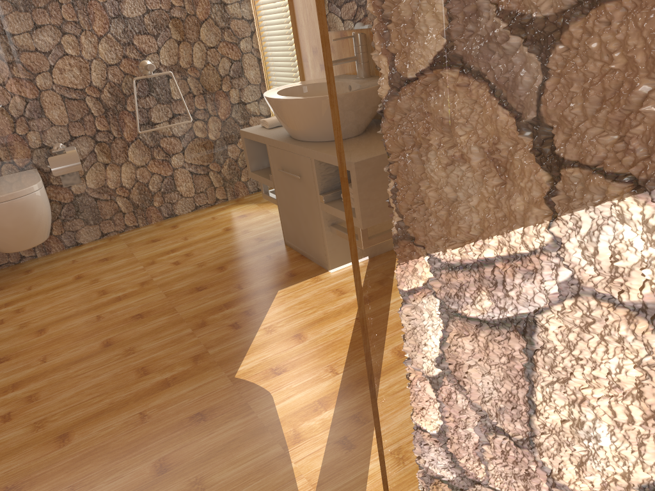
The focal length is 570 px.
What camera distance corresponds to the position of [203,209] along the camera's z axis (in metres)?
3.71

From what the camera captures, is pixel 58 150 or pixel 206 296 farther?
pixel 58 150

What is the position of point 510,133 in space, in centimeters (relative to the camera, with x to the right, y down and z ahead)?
(13, -8, 39)

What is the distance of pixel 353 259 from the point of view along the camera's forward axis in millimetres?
652

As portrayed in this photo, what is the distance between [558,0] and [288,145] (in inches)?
88.7

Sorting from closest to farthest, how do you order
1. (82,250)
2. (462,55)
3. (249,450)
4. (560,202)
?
1. (560,202)
2. (462,55)
3. (249,450)
4. (82,250)

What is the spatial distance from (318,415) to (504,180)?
1403 mm

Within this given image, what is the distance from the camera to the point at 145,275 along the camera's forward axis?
2.84 m

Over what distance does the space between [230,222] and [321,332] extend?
1475 millimetres

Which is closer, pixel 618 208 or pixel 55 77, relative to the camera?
pixel 618 208

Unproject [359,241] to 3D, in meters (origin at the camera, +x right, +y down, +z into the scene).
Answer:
(0.03, 0.00, 0.63)

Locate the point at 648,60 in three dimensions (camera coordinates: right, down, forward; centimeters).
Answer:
(16, -10, 29)

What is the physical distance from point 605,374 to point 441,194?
0.60 ft

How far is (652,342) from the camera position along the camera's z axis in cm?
34

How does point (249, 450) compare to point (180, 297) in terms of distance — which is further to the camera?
point (180, 297)

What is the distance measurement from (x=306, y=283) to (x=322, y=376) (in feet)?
2.29

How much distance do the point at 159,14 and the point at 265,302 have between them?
6.30ft

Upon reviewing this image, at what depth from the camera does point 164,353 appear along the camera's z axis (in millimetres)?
2137

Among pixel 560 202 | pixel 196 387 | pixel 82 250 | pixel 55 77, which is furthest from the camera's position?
pixel 82 250

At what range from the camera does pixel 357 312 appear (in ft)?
7.24

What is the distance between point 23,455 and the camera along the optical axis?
1.71 meters

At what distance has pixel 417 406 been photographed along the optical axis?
630 mm

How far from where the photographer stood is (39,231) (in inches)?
114
